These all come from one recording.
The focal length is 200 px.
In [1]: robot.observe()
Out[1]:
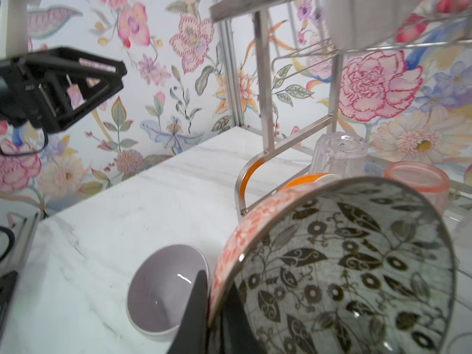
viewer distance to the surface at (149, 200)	20.0in
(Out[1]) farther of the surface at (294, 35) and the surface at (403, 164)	the surface at (294, 35)
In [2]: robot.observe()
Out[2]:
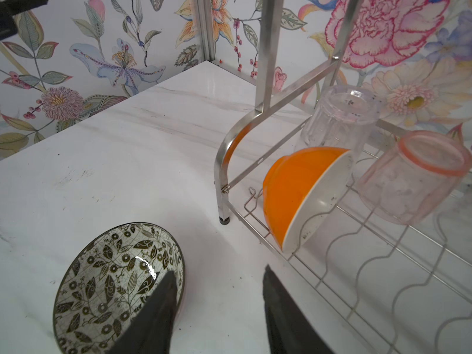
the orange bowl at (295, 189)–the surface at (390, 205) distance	5.8in
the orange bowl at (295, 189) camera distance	7.0in
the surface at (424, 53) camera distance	12.7in
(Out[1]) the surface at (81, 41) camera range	18.0in
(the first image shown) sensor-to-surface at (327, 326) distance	5.4in
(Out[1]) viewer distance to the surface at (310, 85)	21.0in
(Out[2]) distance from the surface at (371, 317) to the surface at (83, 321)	12.1in
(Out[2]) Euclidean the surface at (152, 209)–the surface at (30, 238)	7.8in
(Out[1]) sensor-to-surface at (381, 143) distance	18.3in
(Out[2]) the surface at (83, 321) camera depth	7.3in
